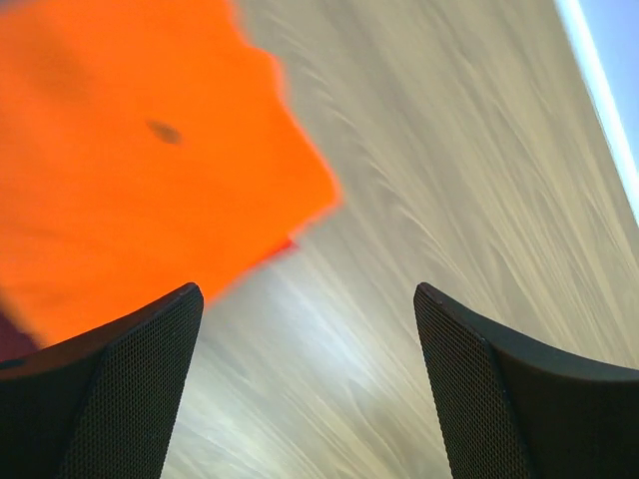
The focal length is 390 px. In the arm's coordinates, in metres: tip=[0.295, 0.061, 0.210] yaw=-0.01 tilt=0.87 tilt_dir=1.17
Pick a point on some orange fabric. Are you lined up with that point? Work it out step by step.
Orange fabric: pixel (123, 209)
Spot straight below the gripper: (226, 251)
Gap right in the image ~ -0.068 m
Gap up in the image ~ 0.032 m
Image right, in the arm's axes = (cos(yaw), sin(yaw)) = (cos(-0.01), sin(-0.01)) = (1.000, -0.010)
Image up, in the arm's axes = (-sin(yaw), cos(yaw)) = (0.010, 1.000)
Move = gap right * image right + gap up * image up = -0.068 * (1.000, -0.010) + 0.032 * (0.010, 1.000) = (-0.068, 0.033) m
New position = tip + move = (0.295, 0.061) + (-0.068, 0.033) = (0.227, 0.094) m
Distance to move = sqrt((-0.068)**2 + 0.033**2) = 0.076 m
Lined up (within 0.02 m)? 0.076 >= 0.02, so no
